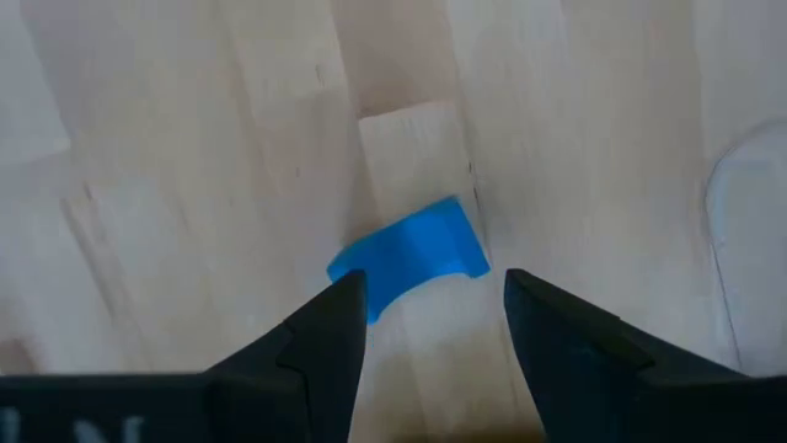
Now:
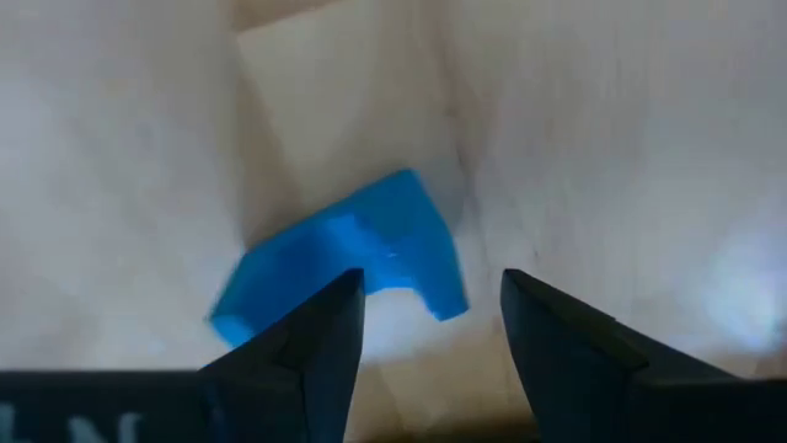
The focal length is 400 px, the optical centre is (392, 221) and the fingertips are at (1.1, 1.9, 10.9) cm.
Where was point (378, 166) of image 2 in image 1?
[433, 194]
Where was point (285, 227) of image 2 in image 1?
[370, 233]
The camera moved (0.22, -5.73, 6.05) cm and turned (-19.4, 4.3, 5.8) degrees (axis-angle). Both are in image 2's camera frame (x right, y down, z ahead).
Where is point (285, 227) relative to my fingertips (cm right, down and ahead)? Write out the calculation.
Same point in image 1: (370, 233)
Lens distortion: small
With the camera's turn undone = (370, 233) rotated by (19.4, -4.3, -5.8) degrees = (332, 97)
Disparity in y = 97 - 227 = -130 px
Pixels from centre = 97 - 221 = -124 px
Depth = (focal length · move down - pixels from centre · move ahead) / disparity = (400 · (-5.73) - (-124) · 6.05) / (-130) = (-2292 - (-750.2)) / (-130) = -1541.8 / (-130) = 11.9 cm
Right of the camera = (x - centre x) · depth / focal length = (285 - 392) · 11.9 / 400 = -3.2 cm
Down from the camera = (y - centre y) · depth / focal length = (227 - 221) · 11.9 / 400 = 0.2 cm
From the fingertips = (right, down, depth) - fingertips = (-3.2, 0.2, 11.9) - (1.1, 1.9, 10.9) = (-4.3, -1.7, 1.0) cm
Would closing now pinch that exact spot? maybe
